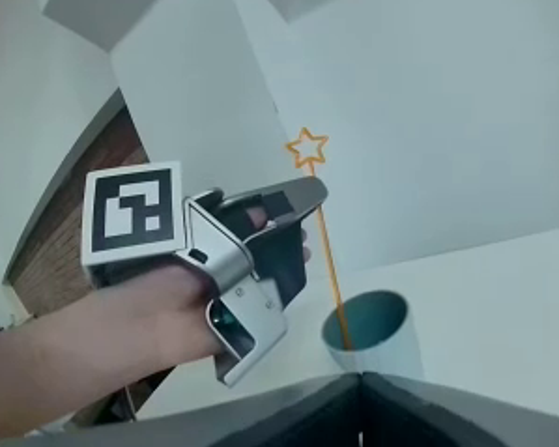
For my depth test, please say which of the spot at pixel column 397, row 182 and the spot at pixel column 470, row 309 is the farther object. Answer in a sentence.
From the camera's viewpoint, the farther of the spot at pixel column 397, row 182 and the spot at pixel column 470, row 309 is the spot at pixel column 397, row 182.
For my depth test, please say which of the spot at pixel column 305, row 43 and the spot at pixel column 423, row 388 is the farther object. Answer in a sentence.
From the camera's viewpoint, the farther of the spot at pixel column 305, row 43 and the spot at pixel column 423, row 388 is the spot at pixel column 305, row 43.
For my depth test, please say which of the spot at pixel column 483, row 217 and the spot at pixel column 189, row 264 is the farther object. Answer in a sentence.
From the camera's viewpoint, the farther of the spot at pixel column 483, row 217 and the spot at pixel column 189, row 264 is the spot at pixel column 483, row 217.
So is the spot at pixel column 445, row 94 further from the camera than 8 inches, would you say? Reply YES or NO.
YES
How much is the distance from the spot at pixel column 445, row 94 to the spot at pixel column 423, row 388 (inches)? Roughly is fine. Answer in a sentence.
A string stretched from the spot at pixel column 445, row 94 to the spot at pixel column 423, row 388 would measure 24 inches.
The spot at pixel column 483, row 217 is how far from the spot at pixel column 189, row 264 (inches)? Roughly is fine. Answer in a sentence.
The vector from the spot at pixel column 189, row 264 to the spot at pixel column 483, row 217 has a length of 25 inches.
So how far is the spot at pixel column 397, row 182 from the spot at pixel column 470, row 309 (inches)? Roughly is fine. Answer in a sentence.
The vector from the spot at pixel column 397, row 182 to the spot at pixel column 470, row 309 has a length of 15 inches.
